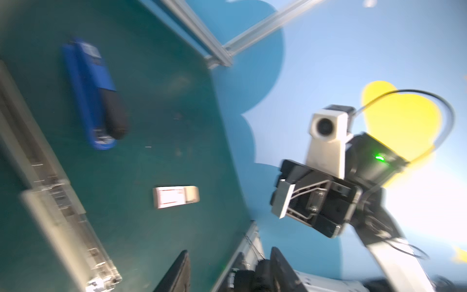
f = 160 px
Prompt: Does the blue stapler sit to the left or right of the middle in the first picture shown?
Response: left

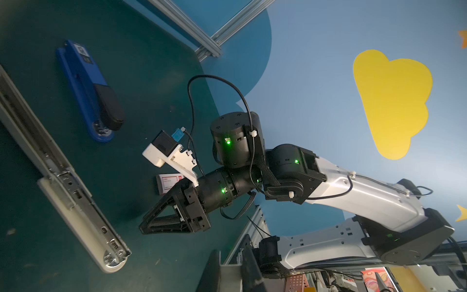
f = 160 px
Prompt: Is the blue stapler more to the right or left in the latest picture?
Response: left

